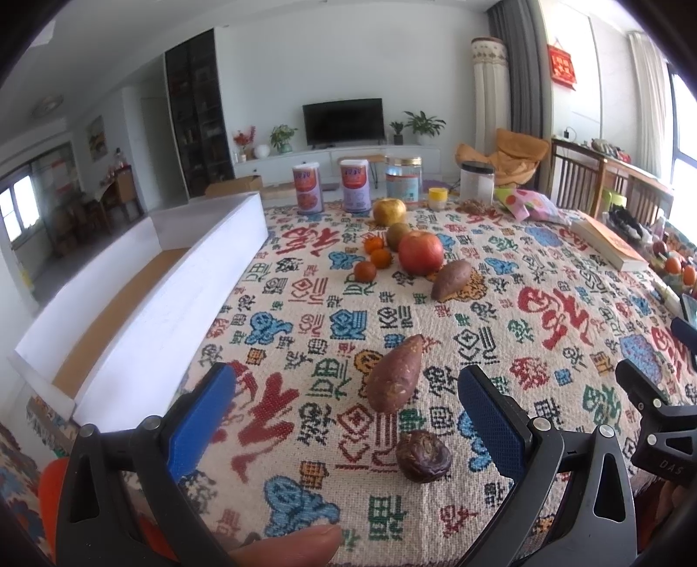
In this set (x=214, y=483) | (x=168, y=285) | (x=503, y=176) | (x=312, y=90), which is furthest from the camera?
(x=312, y=90)

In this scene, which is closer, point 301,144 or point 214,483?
point 214,483

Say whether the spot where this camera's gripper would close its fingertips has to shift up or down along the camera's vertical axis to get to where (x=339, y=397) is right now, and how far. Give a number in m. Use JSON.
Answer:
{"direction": "down", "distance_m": 0.066}

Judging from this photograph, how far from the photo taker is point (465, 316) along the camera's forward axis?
303 millimetres

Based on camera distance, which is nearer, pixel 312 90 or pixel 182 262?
pixel 182 262

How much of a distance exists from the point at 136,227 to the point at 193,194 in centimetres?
317.0

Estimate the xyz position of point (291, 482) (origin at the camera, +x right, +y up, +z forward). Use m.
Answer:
(-0.042, -0.152, 0.169)

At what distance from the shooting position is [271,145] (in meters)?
2.727

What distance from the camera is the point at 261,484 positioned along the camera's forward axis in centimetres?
16.6

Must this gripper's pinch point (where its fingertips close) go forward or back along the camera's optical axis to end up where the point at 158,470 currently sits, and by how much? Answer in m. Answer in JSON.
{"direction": "back", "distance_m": 0.088}

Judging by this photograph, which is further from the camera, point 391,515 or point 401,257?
point 401,257

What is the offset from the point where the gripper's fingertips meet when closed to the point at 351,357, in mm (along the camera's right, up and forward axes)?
(7, -36, 141)

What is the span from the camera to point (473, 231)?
489 millimetres

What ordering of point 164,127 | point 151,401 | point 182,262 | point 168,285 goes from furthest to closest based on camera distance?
point 164,127
point 182,262
point 168,285
point 151,401

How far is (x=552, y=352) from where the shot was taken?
23.4 centimetres

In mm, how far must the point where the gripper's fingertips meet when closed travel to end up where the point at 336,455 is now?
115

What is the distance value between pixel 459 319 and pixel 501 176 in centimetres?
180.7

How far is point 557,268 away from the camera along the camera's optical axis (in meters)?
0.362

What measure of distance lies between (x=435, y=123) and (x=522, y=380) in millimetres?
2996

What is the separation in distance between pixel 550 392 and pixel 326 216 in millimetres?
540

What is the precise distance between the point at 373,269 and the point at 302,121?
9.536ft

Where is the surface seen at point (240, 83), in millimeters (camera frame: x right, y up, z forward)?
(-1220, 2387, 2288)

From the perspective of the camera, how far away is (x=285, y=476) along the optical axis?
0.570 ft

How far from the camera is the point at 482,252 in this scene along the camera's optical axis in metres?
0.421

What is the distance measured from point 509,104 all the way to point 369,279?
114.90 inches

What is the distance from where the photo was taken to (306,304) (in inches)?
13.78

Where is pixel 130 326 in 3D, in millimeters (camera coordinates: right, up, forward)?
(-194, -34, 185)
